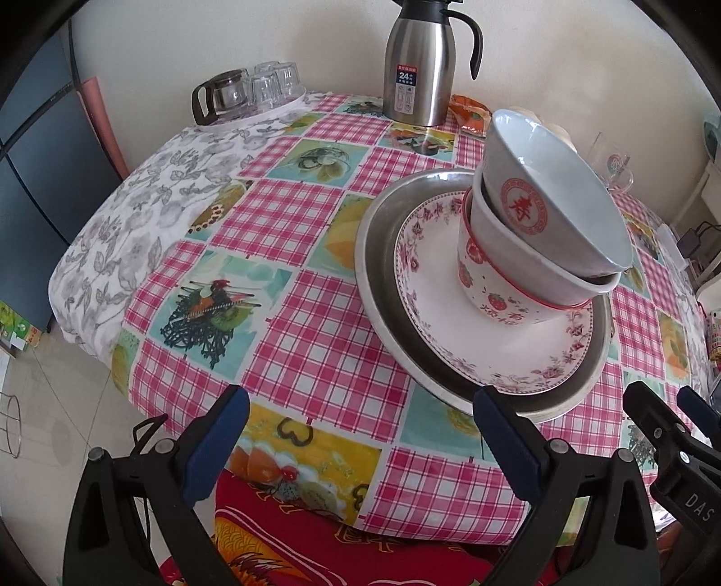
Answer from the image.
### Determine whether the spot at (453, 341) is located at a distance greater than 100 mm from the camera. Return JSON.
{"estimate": true}

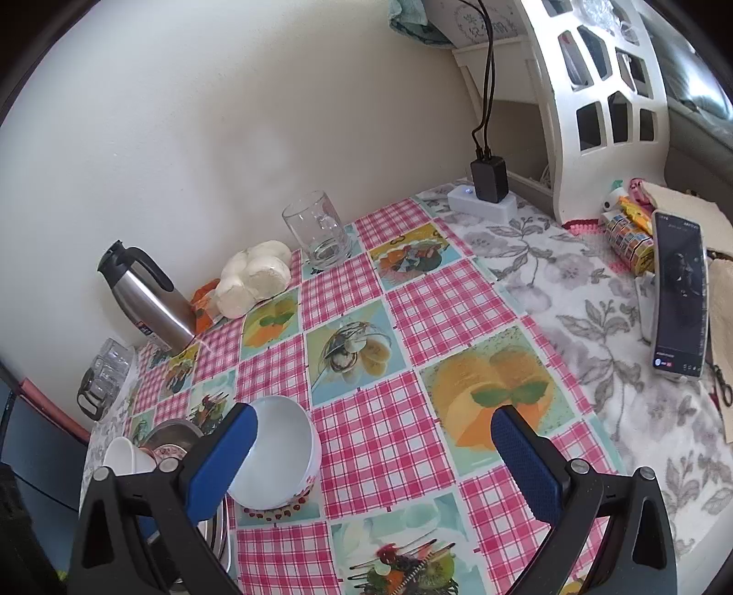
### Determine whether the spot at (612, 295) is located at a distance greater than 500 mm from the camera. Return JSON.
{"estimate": false}

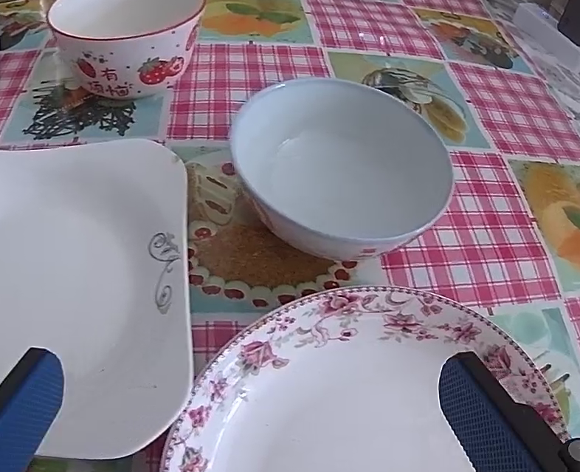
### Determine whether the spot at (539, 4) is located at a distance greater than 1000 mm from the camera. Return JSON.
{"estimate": false}

